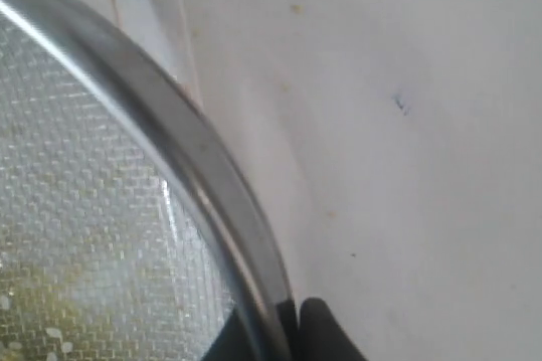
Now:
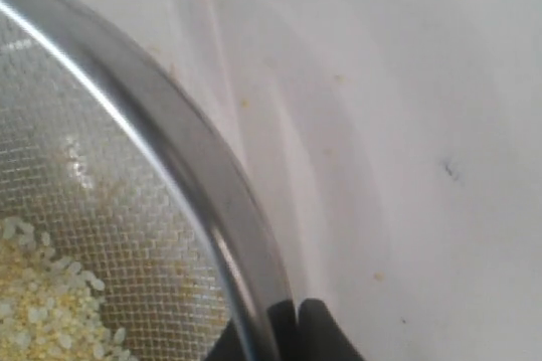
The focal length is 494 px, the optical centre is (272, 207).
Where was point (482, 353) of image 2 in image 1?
[425, 282]
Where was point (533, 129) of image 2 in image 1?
[475, 64]
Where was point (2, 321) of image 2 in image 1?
out of view
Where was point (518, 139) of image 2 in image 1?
[462, 74]
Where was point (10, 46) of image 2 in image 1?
out of view
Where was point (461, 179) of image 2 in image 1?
[411, 114]
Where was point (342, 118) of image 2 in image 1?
[298, 51]
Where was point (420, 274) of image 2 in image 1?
[371, 209]
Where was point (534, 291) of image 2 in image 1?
[472, 219]
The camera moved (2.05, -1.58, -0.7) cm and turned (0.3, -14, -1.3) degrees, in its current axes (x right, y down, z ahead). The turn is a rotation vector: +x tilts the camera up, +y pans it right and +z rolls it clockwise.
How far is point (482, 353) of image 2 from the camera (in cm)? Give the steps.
Same point in image 1: (425, 282)
Lens distortion: small
Corrected for the turn = (425, 282) rotated by (-0.3, 14, 1.3) degrees = (569, 299)
Disparity in x = 569 - 482 = 87 px
Pixels from centre = 569 - 272 = 297 px
Depth = (focal length * move right - pixels from centre * move ahead) / disparity = (494 * 2.05 - 297 * (-0.7)) / 87 = (1012.7 - (-207.9)) / 87 = 1220.6 / 87 = 14.0 cm
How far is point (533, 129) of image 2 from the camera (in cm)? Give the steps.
Same point in image 1: (475, 64)
Lens distortion: small
Corrected for the turn = (475, 64) rotated by (-0.3, 14, 1.3) degrees = (639, 53)
Disparity in x = 639 - 533 = 106 px
Pixels from centre = 639 - 272 = 367 px
Depth = (focal length * move right - pixels from centre * move ahead) / disparity = (494 * 2.05 - 367 * (-0.7)) / 106 = (1012.7 - (-256.9)) / 106 = 1269.6 / 106 = 12.0 cm
